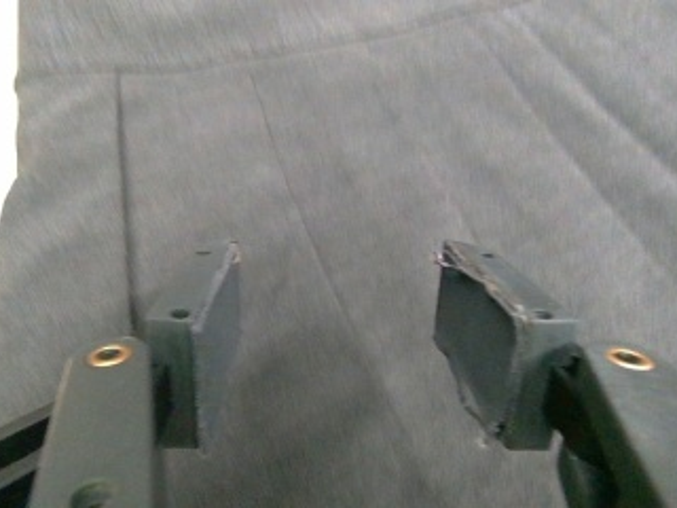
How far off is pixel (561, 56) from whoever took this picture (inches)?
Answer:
The range from the camera to pixel (561, 56) is 8.9 inches.
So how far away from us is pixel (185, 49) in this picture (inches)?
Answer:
The distance between the camera and pixel (185, 49) comes out to 7.3 inches.
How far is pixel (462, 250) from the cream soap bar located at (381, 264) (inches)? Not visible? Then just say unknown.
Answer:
unknown
